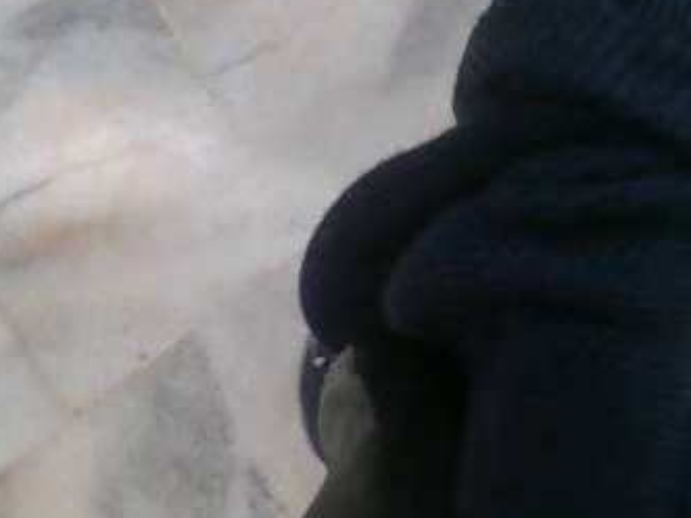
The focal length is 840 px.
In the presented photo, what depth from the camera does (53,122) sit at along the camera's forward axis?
822mm

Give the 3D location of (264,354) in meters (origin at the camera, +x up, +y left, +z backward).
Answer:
(-0.087, 0.072, -0.762)

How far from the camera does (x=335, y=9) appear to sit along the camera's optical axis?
827 mm

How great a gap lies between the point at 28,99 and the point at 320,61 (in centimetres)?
28.1

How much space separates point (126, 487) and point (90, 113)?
353mm

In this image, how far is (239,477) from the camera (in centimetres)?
73.9

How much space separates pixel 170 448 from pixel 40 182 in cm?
27.9

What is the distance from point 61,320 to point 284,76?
0.309 metres

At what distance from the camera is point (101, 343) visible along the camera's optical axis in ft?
2.537

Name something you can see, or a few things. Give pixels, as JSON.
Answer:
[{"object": "dark garment", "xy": [600, 466]}]

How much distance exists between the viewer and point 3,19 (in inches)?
33.33

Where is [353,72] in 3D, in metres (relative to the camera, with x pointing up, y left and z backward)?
(0.176, -0.010, -0.813)

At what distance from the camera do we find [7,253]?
79.7cm

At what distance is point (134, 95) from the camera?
823mm

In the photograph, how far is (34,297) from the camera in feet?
2.579
